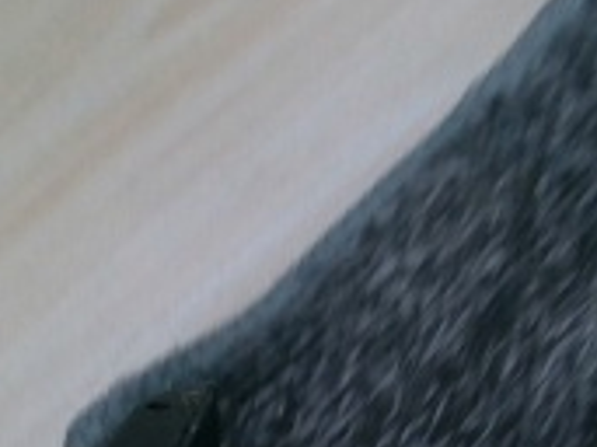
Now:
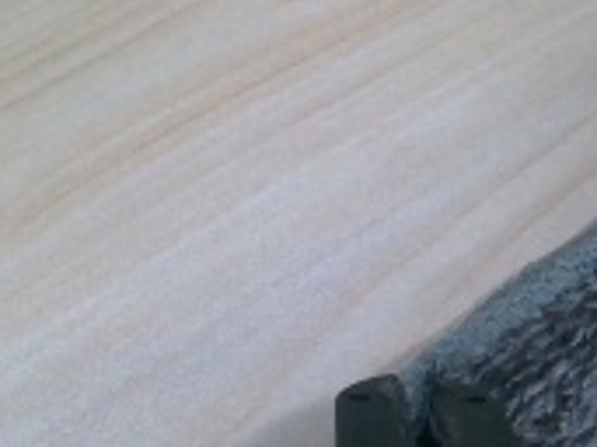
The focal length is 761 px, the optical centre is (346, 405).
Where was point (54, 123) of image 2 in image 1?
out of view
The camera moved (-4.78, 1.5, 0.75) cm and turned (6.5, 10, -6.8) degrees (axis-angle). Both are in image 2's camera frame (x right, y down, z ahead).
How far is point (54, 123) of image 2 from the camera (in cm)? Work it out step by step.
In image 1: out of view, so can't triangulate
Depth ~ 13.7 cm
